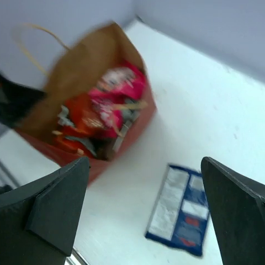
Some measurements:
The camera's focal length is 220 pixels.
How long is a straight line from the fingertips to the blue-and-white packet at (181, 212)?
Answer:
about 0.42 m
